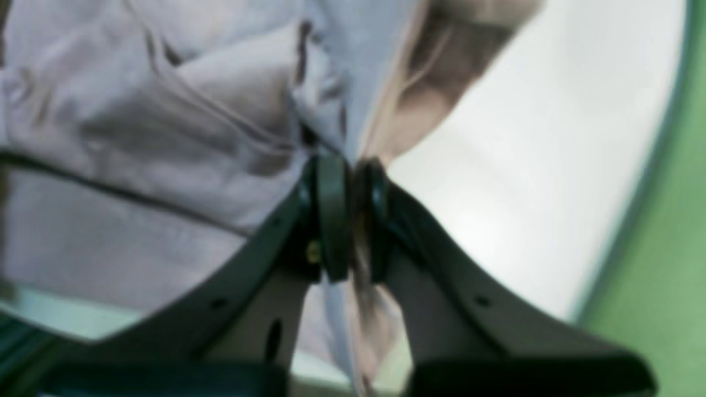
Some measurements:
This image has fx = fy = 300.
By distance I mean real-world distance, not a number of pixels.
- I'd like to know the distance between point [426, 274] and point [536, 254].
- 162mm
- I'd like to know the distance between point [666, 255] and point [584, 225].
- 69mm
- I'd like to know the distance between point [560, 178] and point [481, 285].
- 160mm
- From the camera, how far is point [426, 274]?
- 69mm
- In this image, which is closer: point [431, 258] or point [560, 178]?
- point [431, 258]
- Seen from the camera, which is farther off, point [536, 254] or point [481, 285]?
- point [536, 254]
